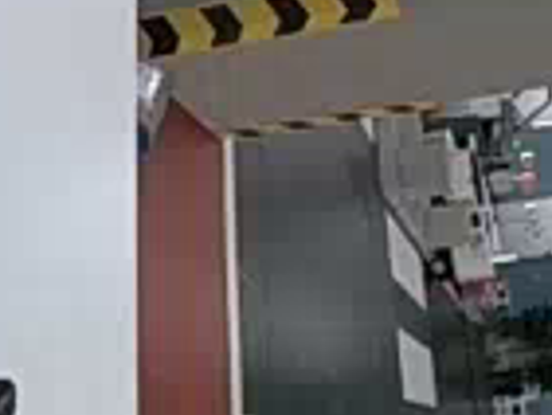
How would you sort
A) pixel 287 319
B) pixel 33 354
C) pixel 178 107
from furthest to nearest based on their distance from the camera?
pixel 287 319 > pixel 178 107 > pixel 33 354

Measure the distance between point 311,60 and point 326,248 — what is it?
233.8 cm

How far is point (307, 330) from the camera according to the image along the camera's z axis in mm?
4220

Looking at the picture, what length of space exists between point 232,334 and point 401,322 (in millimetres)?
3949

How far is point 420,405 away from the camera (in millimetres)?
7229

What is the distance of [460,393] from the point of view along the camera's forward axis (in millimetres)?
10078

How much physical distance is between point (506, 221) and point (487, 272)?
3409mm

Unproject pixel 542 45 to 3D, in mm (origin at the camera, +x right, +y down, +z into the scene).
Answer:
(817, -497, 2522)

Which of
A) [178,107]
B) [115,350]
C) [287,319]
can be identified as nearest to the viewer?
[115,350]

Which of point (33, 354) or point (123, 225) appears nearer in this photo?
point (33, 354)

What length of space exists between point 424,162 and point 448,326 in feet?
10.673

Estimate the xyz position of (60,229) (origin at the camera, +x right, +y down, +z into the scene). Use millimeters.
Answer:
(-112, 11, 461)

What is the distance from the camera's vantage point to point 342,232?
523.6cm

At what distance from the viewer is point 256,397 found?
3386 mm

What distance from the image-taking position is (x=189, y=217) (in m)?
2.987

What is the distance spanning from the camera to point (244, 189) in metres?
3.597

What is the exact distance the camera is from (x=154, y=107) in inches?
90.44

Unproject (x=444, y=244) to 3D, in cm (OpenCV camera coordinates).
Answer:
(174.9, 38.1, 869.6)

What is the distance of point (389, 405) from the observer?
5.957m

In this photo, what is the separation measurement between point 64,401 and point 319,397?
3866 millimetres

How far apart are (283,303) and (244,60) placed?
5.251 ft
